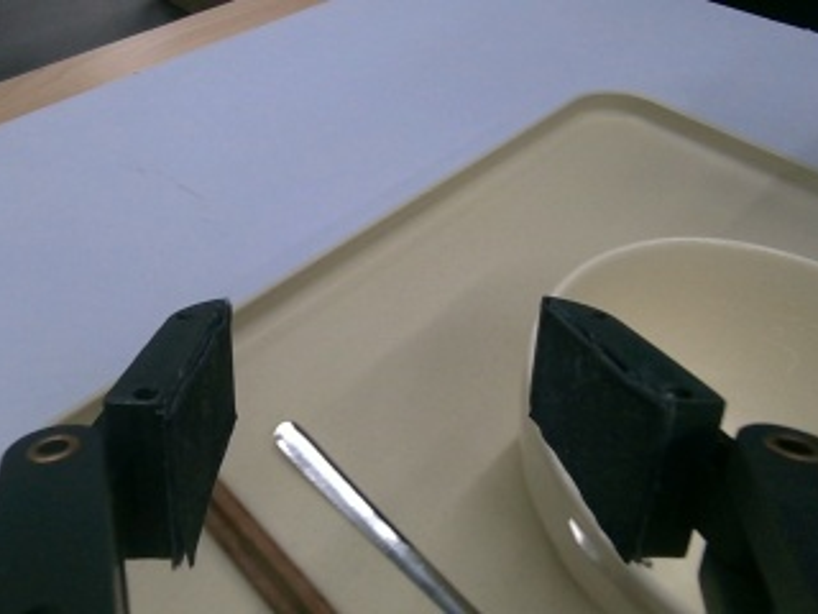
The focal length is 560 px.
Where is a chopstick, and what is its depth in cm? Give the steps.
Position in the image: (241, 528)
Edges: (244, 574), (276, 545)
Apparent size = √((276 − 244)² + (574 − 545)²) = 43 px
Real size ≈ 1.2 cm
Distance from the camera = focal length × real size ÷ apparent size = 560 × 1.2 ÷ 43 = 15.6 cm
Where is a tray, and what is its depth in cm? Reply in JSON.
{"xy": [382, 351], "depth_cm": 22.2}
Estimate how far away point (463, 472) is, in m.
0.190
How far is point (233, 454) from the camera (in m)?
0.194
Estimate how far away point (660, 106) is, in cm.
31.6
